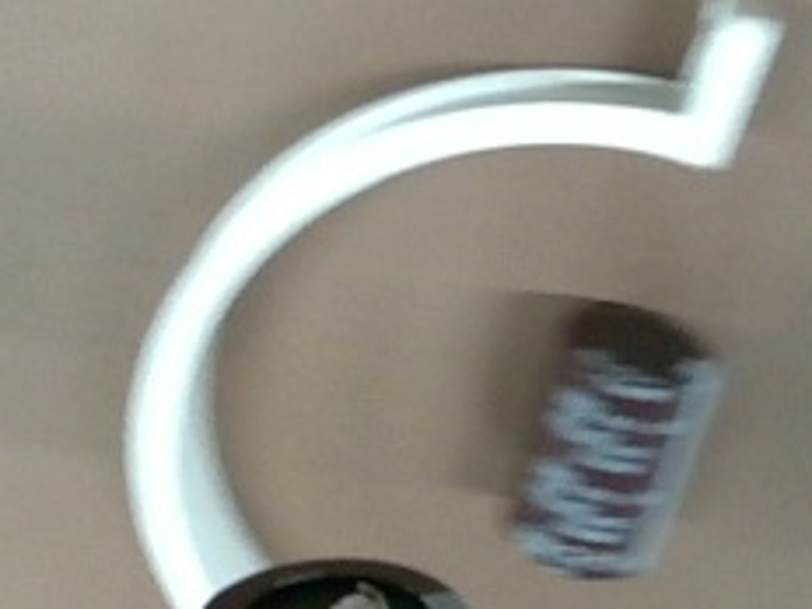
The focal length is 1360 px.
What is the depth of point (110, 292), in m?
0.280
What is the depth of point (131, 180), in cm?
26.8
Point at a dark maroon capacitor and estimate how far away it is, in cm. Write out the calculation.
Position in the image: (635, 383)
Edge pixels: (581, 575), (655, 312)
Span in the image = √((655 − 581)² + (575 − 312)²) = 273 px
True span ≈ 5.2 cm
Depth = focal length × true span ÷ span in the image = 1360 × 5.2 ÷ 273 = 25.9 cm
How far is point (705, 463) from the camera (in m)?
0.282
